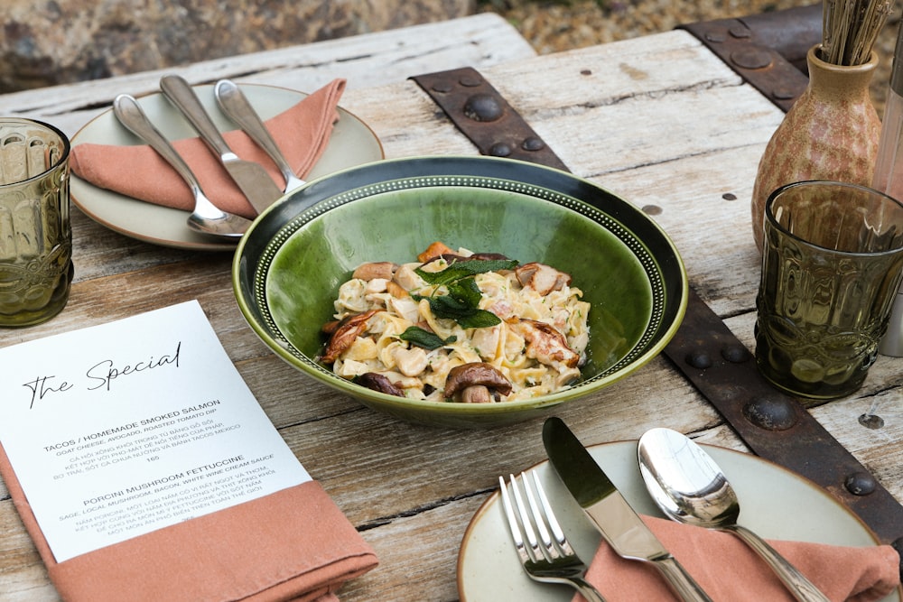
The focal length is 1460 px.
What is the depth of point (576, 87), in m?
1.159
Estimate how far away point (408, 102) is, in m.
1.137
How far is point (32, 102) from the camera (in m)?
1.222
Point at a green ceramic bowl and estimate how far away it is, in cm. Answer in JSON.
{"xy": [474, 222], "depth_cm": 92.0}
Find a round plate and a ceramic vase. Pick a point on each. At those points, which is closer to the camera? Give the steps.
Round plate: pixel (176, 127), depth ~ 105.9 cm
Ceramic vase: pixel (823, 134), depth ~ 88.0 cm
Comparison: 88.0 < 105.9
Closer: ceramic vase
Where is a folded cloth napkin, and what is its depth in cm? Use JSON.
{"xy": [205, 166], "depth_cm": 100.0}
